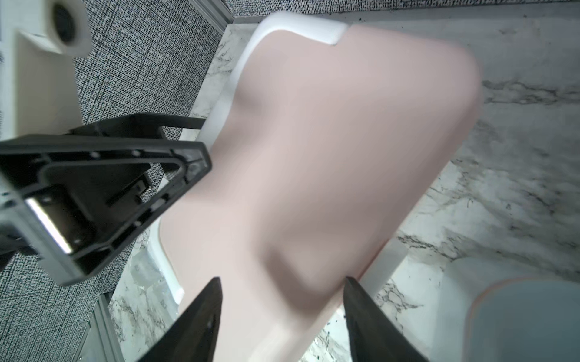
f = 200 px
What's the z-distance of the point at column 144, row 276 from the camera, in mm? Roughly 436 millimetres from the viewpoint.
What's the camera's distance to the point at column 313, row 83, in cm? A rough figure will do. It's roughly 12 centimetres from the lens.
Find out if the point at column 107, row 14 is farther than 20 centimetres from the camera Yep.
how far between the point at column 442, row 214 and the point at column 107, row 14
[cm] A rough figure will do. The distance is about 60 centimetres.
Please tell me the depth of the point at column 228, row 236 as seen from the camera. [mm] The point at column 228, row 236 sits about 136 millimetres away.
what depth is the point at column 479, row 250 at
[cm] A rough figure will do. It's 19 centimetres away.
